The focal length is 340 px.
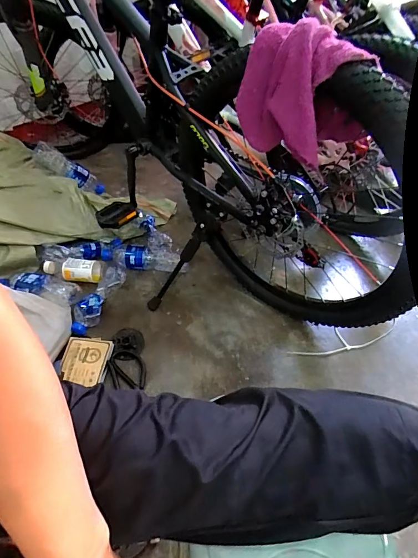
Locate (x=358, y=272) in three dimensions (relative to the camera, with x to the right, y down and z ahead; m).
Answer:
(0.413, -0.019, 0.936)

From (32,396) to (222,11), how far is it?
947 mm

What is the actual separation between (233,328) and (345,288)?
1.264 feet

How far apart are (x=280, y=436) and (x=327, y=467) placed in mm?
55

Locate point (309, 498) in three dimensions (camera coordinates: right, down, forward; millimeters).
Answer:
(96, 209, 324)

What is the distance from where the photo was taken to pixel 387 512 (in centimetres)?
33.2

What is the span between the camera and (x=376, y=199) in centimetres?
91.9

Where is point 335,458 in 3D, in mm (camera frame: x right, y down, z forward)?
(124, 176, 333)

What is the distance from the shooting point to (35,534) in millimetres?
235

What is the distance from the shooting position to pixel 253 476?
0.316m

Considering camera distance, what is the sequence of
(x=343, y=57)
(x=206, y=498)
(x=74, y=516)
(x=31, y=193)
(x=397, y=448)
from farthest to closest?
(x=31, y=193)
(x=343, y=57)
(x=397, y=448)
(x=206, y=498)
(x=74, y=516)

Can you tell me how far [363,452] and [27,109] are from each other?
1243mm

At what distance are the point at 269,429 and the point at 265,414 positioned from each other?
0.60 inches

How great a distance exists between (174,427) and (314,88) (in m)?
0.440

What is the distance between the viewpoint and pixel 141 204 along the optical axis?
102.7cm

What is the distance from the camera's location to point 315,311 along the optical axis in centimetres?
73.7

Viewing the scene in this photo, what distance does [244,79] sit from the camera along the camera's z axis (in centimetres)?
50.0

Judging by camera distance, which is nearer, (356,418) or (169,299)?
(356,418)

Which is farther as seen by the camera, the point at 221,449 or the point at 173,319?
the point at 173,319

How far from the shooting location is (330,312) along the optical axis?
706mm

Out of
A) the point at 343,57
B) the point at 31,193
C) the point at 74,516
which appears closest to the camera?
the point at 74,516

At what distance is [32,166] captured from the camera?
1003 millimetres

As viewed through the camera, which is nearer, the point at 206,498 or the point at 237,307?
the point at 206,498
